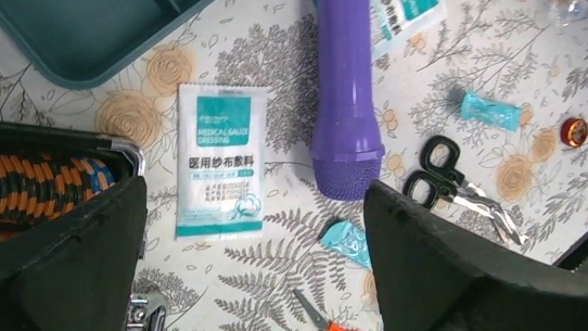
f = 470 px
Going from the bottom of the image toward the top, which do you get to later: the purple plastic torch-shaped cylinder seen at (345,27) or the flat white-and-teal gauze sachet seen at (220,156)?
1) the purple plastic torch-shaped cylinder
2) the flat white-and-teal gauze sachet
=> 1)
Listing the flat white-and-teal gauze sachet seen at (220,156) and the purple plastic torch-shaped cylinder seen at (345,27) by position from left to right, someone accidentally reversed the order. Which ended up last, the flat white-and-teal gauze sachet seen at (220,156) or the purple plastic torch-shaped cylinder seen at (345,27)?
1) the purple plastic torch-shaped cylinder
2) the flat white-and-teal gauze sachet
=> 2)
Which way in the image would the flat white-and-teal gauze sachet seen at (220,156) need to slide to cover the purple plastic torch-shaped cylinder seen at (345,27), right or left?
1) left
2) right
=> 2)
